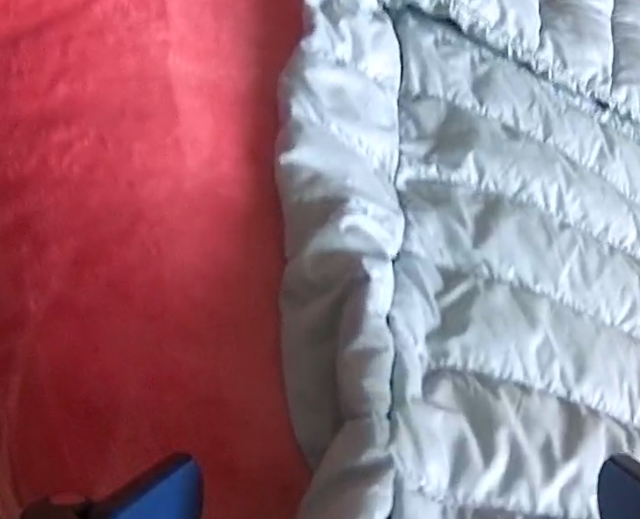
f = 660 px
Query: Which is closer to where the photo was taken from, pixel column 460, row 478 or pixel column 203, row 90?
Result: Pixel column 460, row 478
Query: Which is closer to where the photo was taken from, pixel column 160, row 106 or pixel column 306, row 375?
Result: Pixel column 306, row 375
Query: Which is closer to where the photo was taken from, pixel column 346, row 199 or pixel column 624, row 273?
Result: Pixel column 346, row 199
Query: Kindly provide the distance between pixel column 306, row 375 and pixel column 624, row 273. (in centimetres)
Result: 14 centimeters
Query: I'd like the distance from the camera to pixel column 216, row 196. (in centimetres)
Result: 21 centimeters
